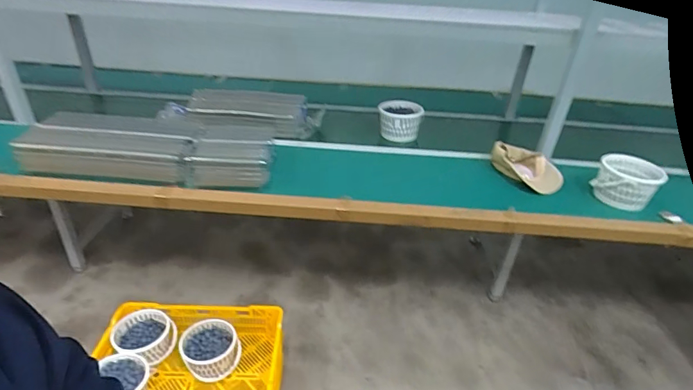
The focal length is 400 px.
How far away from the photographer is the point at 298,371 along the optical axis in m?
1.575

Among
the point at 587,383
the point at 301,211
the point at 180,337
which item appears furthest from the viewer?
the point at 587,383

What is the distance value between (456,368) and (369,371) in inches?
14.28

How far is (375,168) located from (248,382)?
2.934ft

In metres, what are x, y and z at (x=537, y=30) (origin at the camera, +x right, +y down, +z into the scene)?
(0.770, -0.664, 1.605)

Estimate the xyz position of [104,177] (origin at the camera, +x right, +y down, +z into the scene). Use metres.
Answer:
(-0.728, -0.053, 1.199)

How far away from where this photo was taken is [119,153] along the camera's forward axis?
1.188m

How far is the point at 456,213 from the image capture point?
1183 millimetres

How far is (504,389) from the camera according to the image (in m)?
1.580

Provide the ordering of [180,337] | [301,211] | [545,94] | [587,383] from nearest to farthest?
[301,211] → [180,337] → [587,383] → [545,94]

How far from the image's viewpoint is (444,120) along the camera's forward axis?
1855mm

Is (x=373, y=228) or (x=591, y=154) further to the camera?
(x=373, y=228)

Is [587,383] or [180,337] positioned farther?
[587,383]

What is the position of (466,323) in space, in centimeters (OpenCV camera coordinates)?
(55.3, 59.2, 183.0)

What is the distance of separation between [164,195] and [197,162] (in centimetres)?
15.0

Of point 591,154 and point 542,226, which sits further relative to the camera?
point 591,154

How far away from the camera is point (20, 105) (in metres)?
1.518

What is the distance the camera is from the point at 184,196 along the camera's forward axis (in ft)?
3.930

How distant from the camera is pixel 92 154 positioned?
1203 mm

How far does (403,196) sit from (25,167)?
4.224ft

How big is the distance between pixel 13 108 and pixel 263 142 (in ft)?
3.445

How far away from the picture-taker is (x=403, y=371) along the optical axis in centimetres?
155.9

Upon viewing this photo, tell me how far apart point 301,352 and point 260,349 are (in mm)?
243
